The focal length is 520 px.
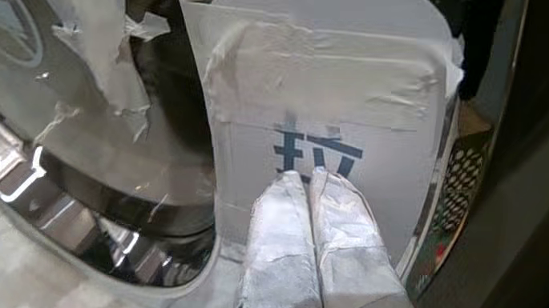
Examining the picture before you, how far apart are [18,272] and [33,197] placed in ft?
1.224

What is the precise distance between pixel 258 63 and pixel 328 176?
1.55 inches

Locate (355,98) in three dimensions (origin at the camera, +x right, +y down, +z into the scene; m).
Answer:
(0.022, -0.015, 0.141)

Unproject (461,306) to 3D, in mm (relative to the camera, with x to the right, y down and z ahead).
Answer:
(108, 89, 293)

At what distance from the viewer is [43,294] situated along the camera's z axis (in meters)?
0.702

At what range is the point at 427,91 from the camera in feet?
0.446

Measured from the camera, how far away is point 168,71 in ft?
0.701

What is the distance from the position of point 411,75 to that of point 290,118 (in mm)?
37

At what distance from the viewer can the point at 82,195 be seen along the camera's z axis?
422mm

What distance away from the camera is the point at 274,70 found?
150 mm

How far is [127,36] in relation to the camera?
0.205 meters

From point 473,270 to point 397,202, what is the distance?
135 mm

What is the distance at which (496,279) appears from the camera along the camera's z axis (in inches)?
10.63

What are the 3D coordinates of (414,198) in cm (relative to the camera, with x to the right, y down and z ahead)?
(4.1, 1.3, 15.3)

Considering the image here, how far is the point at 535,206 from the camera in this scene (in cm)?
22.0

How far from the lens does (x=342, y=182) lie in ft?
0.446

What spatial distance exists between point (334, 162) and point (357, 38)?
37 millimetres
